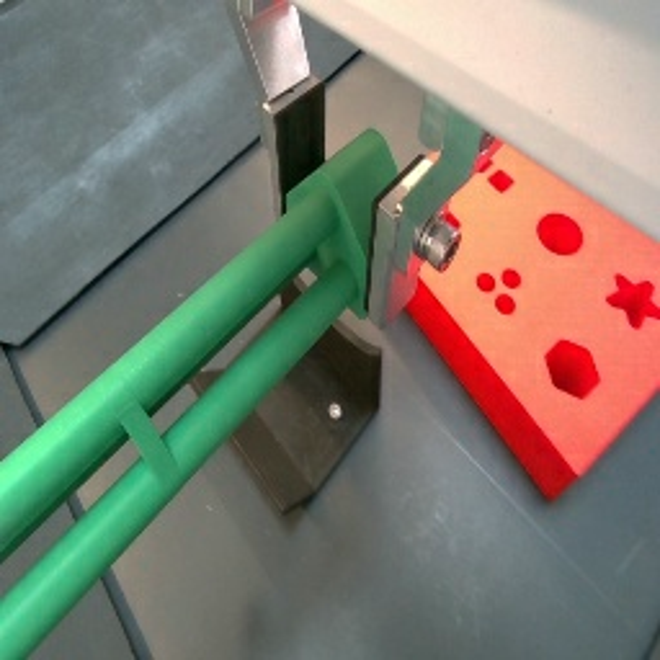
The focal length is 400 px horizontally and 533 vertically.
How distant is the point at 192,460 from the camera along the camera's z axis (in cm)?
10.4

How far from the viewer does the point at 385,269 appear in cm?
11.5

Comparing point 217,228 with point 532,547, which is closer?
point 532,547

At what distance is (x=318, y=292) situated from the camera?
12.6cm

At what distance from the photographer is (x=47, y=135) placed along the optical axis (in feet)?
1.327

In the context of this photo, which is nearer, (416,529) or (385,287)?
(385,287)

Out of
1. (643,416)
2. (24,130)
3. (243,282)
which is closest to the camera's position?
(243,282)

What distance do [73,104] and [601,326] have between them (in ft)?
1.672

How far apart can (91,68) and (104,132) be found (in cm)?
5.0

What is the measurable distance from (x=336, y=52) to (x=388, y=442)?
399 mm

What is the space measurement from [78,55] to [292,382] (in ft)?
1.125

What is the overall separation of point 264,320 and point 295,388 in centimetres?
6.5

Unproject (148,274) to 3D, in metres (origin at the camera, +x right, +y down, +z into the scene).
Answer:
(-0.186, -0.044, 0.427)

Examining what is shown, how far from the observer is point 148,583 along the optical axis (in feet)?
0.995

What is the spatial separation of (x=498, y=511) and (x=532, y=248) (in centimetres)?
16.0

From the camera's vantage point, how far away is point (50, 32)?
0.404 m

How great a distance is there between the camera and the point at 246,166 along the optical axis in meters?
0.480

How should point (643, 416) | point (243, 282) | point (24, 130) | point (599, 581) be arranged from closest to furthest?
point (243, 282)
point (599, 581)
point (643, 416)
point (24, 130)

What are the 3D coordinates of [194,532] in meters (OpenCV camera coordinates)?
(-0.101, 0.119, 0.315)

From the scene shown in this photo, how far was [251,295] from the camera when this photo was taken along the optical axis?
11.1 centimetres

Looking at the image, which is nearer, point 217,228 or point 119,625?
point 119,625

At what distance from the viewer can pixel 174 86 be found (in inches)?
17.71

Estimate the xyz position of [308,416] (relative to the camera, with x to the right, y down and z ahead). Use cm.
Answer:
(-1.2, 5.4, 33.6)
